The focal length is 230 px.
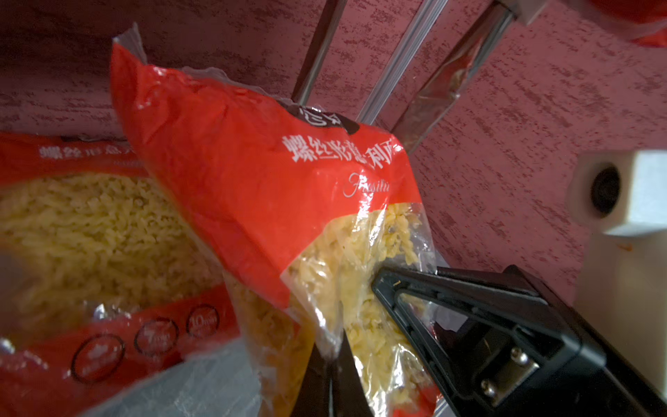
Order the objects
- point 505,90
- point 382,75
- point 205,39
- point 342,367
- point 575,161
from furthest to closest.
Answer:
1. point 382,75
2. point 505,90
3. point 575,161
4. point 205,39
5. point 342,367

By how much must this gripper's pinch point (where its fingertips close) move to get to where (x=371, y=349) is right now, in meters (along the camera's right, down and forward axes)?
(0.020, 0.012, 0.016)

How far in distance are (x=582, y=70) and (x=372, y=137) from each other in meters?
0.479

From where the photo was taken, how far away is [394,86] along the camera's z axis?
601mm

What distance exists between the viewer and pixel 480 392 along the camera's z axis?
0.105 metres

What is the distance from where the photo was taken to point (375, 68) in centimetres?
56.3

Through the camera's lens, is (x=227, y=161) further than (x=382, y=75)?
No

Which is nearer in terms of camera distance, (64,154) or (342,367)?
(342,367)

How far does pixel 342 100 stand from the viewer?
57.9cm

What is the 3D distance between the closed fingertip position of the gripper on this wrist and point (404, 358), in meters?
0.050

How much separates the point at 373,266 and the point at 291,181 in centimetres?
6.0

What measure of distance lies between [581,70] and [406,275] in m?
0.503

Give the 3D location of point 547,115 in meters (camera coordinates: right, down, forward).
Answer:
(0.381, -0.151, 0.412)

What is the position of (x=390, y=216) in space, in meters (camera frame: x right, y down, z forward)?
(0.033, 0.005, 0.129)

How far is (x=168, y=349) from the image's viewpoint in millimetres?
148

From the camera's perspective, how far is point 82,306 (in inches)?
5.29

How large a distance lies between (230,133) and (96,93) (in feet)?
1.176

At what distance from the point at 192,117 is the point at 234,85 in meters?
0.032

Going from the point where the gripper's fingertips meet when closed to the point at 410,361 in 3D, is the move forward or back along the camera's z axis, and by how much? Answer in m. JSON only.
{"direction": "forward", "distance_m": 0.026}

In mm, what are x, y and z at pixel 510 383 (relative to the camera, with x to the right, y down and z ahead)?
(75, 69, 97)

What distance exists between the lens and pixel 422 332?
12.0cm

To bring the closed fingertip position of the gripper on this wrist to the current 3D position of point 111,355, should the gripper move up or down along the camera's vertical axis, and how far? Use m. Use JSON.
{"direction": "down", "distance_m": 0.025}

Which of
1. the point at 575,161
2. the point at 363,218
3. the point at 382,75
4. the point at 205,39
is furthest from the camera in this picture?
the point at 382,75

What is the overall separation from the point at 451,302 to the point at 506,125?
19.10 inches

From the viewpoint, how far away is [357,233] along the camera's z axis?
0.109 m

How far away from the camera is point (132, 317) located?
14.1 centimetres

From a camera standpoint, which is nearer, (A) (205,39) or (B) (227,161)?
(B) (227,161)
